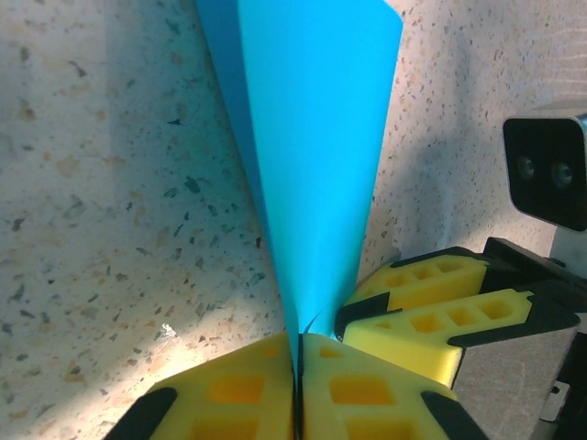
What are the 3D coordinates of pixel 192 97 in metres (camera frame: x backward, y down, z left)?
(-0.086, -0.029, 0.024)

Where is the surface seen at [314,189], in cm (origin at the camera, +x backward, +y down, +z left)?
(-11.4, -1.0, -0.7)

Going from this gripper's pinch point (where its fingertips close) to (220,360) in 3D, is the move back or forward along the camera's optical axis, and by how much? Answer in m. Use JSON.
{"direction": "back", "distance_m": 0.020}

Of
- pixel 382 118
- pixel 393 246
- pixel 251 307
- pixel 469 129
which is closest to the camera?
pixel 251 307

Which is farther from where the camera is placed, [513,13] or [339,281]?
[513,13]

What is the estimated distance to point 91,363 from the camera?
8.4 cm

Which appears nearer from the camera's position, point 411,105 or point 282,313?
point 282,313

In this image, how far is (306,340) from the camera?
8.2 centimetres

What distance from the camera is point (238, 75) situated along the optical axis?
0.088 meters

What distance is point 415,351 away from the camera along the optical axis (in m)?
0.112

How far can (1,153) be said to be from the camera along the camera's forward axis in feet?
0.210

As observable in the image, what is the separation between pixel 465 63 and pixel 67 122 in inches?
7.07

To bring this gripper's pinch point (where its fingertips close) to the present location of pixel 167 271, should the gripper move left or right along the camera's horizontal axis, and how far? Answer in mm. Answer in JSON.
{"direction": "left", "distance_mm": 34}

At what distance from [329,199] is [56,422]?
9.4 cm

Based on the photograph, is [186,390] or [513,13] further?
[513,13]

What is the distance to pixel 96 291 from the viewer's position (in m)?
0.081

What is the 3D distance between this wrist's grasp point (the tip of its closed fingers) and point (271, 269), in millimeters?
31

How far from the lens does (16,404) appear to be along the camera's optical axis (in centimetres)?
7.5

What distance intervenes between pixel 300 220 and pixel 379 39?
7.0 cm

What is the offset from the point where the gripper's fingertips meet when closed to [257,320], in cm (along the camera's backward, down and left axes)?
(-2.5, -0.1, 1.3)

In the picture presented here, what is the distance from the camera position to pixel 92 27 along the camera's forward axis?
0.069 m

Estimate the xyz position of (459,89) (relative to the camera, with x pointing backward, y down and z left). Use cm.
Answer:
(-17.9, -6.6, -8.4)

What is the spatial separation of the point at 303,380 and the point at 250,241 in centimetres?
5.1

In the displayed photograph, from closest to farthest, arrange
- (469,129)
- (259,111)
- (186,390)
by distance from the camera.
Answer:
1. (186,390)
2. (259,111)
3. (469,129)

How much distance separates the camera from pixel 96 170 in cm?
7.5

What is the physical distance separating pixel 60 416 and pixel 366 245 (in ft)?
0.382
